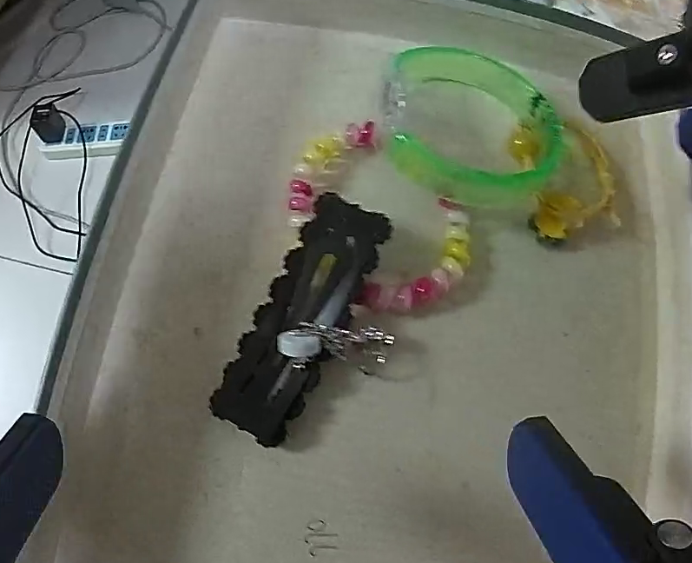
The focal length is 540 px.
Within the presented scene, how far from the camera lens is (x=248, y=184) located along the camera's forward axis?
7.71 inches

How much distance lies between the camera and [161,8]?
95.6 centimetres

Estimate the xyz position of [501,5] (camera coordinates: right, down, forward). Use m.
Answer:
(0.069, -0.115, 0.200)

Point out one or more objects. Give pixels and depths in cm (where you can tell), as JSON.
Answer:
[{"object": "black scalloped hair clip", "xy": [304, 314], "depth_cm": 16.8}, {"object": "shallow beige tray", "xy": [139, 158], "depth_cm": 17.2}, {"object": "yellow-and-pink bead bracelet", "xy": [421, 287]}, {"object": "yellow corded bracelet", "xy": [582, 184]}, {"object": "green bangle", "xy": [469, 123]}]

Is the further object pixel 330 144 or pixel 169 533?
pixel 330 144

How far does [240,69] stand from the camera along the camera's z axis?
0.214 m

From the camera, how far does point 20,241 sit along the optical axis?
779 mm

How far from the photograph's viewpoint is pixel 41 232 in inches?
30.99

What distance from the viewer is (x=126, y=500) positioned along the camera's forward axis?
155 millimetres

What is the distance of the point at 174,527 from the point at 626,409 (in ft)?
0.535

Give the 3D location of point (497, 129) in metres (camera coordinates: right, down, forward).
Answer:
(0.064, -0.062, 0.210)

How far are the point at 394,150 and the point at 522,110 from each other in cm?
7.1

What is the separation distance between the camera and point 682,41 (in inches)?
3.91

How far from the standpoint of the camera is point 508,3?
19.9 cm

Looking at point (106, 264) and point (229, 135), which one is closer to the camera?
point (106, 264)

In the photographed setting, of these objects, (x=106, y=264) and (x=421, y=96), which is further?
(x=421, y=96)

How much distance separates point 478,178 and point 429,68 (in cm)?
6.9

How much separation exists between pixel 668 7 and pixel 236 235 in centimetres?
29.6
